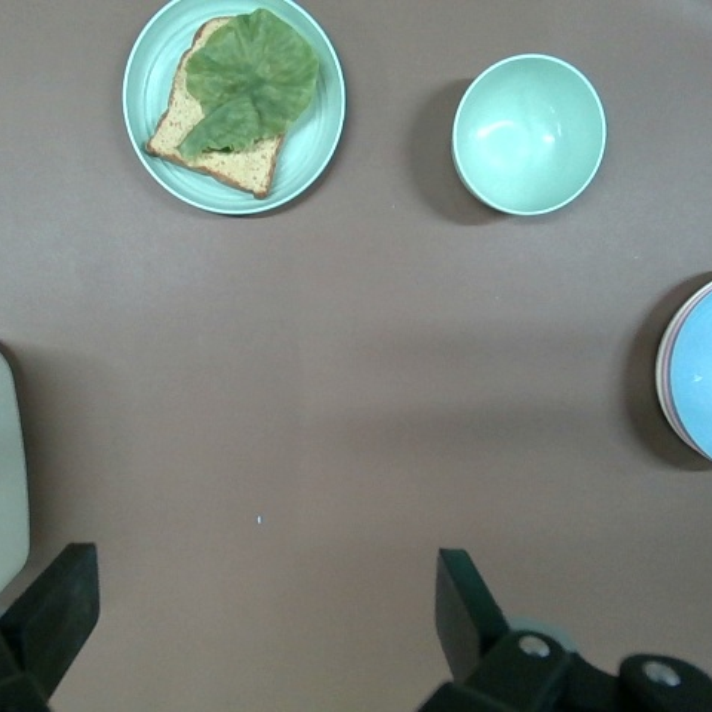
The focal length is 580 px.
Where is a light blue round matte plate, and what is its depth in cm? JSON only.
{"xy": [166, 37], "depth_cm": 51.3}
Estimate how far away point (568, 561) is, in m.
0.600
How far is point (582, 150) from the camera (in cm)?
51.3
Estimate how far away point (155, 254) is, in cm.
54.7
